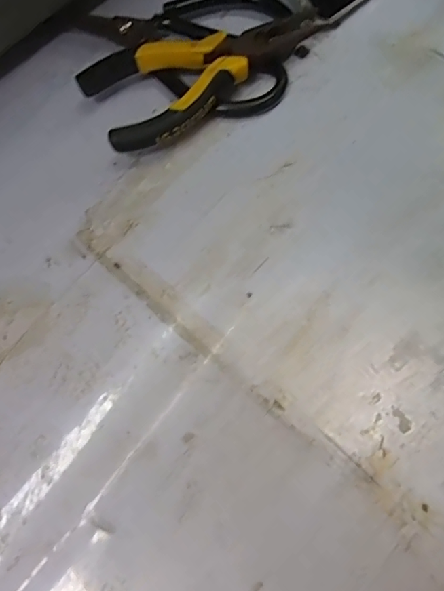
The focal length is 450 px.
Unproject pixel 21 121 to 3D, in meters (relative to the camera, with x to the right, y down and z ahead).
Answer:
(-0.135, -0.117, 0.302)

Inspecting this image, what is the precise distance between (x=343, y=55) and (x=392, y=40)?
1.45 inches

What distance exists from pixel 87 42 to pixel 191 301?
0.676 feet

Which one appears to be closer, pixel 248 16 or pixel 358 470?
pixel 358 470

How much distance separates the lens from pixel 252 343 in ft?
0.79

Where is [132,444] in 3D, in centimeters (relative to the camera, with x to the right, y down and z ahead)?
(-4.5, 7.5, 22.6)

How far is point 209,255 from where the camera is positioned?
261 millimetres

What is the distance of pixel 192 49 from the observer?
0.921 feet

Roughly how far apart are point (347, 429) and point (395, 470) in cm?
2.8

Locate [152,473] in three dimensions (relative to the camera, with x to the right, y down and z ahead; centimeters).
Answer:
(-3.4, 8.8, 22.1)

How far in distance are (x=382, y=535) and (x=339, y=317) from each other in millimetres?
106

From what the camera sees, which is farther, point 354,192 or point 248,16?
point 248,16

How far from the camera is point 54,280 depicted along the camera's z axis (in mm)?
259

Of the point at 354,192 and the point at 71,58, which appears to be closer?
the point at 354,192

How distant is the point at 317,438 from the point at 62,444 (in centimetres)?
13.0

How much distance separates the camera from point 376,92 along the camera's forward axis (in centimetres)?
29.5

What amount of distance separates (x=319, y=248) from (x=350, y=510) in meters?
0.14

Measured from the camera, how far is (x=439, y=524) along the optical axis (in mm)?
209

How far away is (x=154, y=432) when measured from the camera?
0.747 ft

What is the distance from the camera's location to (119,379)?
239 mm

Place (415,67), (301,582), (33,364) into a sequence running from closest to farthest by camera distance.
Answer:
(301,582), (33,364), (415,67)

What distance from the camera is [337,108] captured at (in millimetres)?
291

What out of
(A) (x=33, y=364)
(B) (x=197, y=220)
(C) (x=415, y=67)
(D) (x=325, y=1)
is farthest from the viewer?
(D) (x=325, y=1)
